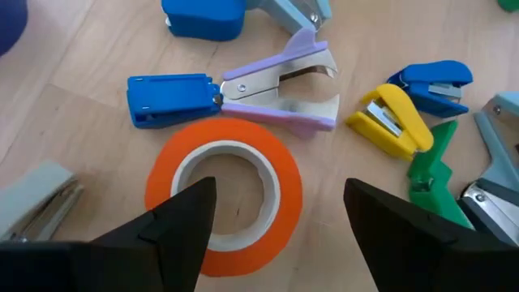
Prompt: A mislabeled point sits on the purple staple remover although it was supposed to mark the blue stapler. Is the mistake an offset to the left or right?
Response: Right

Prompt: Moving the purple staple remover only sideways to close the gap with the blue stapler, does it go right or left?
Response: Left

